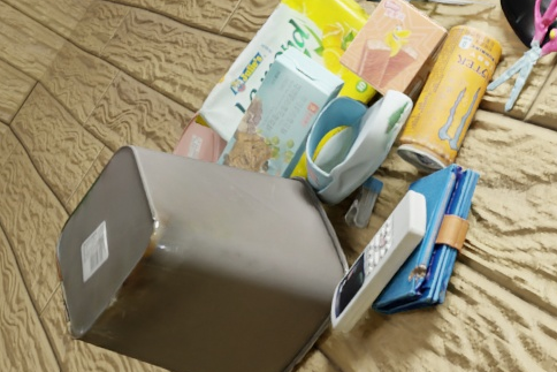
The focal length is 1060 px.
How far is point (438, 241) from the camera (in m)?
0.957
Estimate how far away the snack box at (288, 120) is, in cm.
119.1
